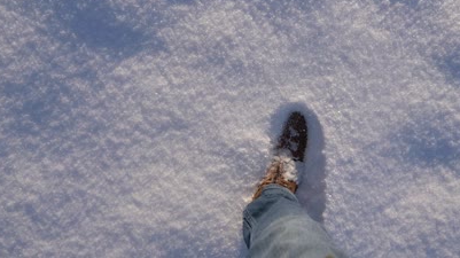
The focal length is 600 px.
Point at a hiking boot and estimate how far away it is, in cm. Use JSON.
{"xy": [287, 156], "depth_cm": 194.3}
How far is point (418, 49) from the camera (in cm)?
195.0
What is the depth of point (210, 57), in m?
1.92
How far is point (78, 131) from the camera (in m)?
1.91
